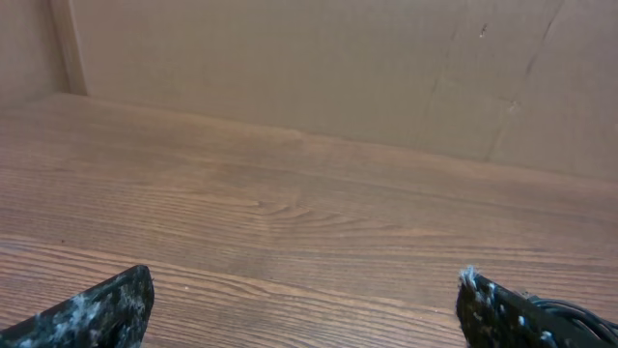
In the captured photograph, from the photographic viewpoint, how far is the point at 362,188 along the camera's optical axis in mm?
462

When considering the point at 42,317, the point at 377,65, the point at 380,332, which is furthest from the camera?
the point at 377,65

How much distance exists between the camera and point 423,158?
1.895 feet

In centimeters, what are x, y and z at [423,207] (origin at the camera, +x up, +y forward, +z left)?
(-4.6, 43.8, -15.9)

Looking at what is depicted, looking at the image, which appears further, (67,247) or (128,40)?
(128,40)

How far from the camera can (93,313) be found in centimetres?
7.0

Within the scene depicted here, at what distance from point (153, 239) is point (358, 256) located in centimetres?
21.7

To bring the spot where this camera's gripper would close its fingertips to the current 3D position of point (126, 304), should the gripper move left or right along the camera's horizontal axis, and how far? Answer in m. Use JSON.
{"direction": "left", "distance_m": 0.047}

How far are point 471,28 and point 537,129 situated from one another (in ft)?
0.75

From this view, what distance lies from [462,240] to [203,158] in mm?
376

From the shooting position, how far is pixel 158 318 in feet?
0.82

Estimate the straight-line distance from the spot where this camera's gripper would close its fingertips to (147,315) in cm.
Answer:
4.8

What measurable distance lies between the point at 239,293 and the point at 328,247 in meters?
0.11

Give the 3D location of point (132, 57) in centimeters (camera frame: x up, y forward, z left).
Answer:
(21.3, 56.6, 32.2)

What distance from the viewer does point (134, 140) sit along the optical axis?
1.621 feet

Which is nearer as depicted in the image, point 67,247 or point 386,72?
point 67,247

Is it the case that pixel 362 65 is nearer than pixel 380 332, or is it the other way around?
pixel 380 332

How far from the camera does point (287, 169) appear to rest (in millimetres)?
479

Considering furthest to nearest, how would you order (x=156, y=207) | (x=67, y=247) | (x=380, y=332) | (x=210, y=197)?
(x=210, y=197) > (x=156, y=207) > (x=67, y=247) > (x=380, y=332)

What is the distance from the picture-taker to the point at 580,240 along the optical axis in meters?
0.42

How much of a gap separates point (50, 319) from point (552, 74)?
0.68 m

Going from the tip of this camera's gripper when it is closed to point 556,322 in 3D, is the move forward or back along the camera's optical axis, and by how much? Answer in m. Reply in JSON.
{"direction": "back", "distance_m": 0.032}

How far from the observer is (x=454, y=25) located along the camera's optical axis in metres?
0.50

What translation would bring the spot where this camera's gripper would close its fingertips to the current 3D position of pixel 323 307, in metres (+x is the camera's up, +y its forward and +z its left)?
(-0.085, 0.185, -0.013)

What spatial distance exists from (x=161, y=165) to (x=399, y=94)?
408 mm

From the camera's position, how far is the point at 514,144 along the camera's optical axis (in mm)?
588

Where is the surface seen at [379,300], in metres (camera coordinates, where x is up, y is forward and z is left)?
(-0.118, 0.295, -0.065)
